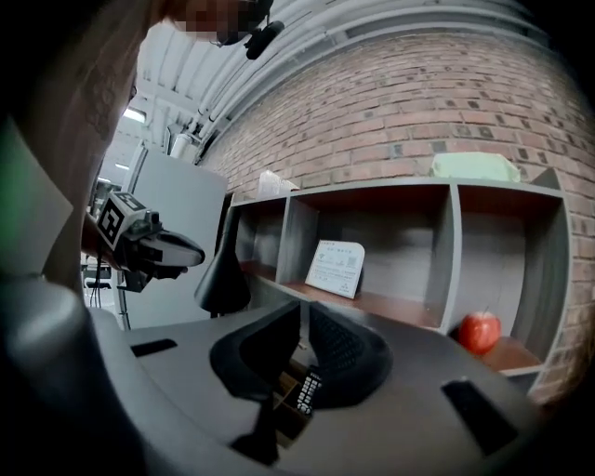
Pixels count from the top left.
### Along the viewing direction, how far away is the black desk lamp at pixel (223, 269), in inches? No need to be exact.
12 in

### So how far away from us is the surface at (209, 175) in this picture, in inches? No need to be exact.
27 in

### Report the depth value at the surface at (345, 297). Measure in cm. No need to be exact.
25 cm

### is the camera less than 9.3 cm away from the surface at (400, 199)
No

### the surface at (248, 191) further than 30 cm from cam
Yes

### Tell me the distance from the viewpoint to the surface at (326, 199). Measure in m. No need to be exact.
0.30 m

